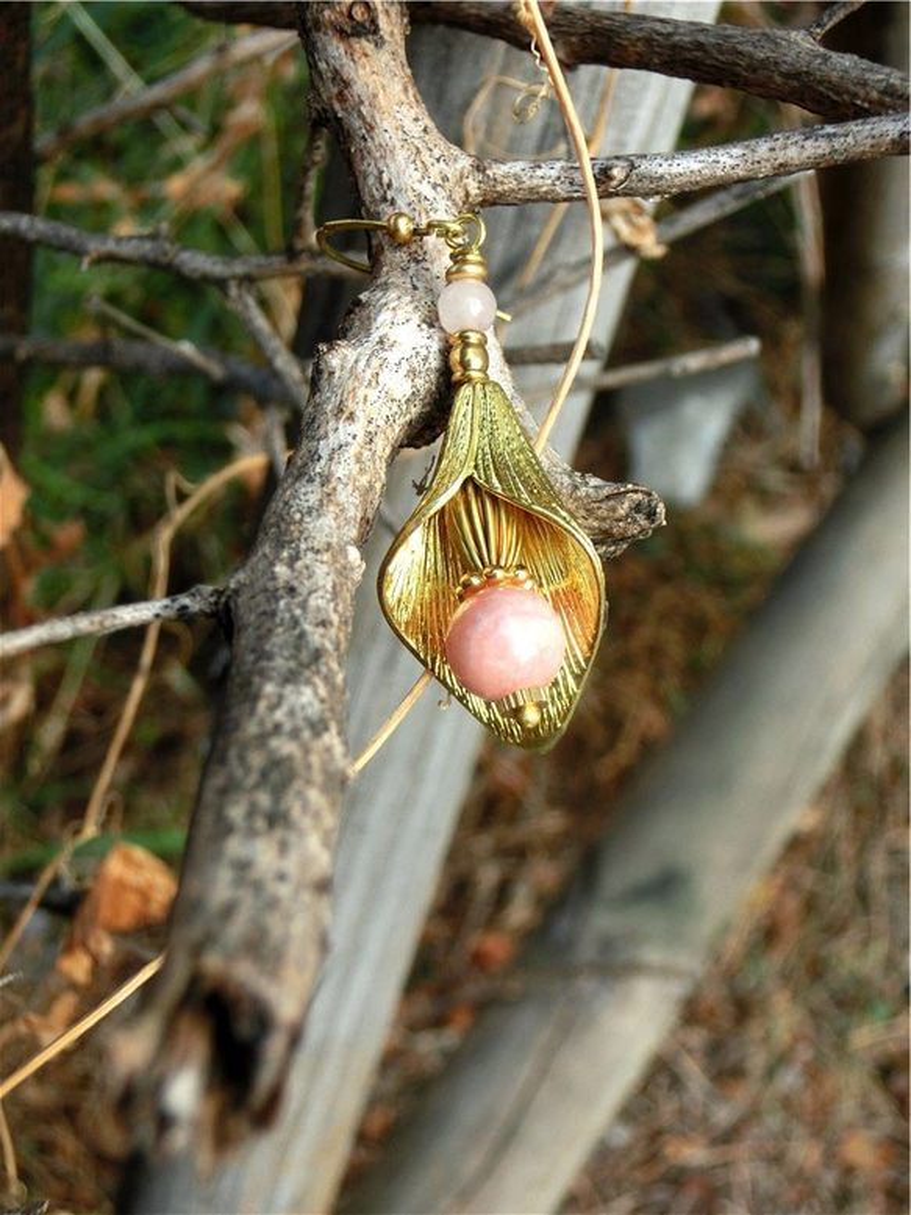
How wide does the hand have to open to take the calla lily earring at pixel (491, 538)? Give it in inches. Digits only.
0.7
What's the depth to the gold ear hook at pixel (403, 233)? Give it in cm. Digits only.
15.5
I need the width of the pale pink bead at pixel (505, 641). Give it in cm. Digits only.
1.0
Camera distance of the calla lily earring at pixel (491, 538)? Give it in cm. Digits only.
16.4
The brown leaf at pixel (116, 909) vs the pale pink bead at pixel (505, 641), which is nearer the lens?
pale pink bead
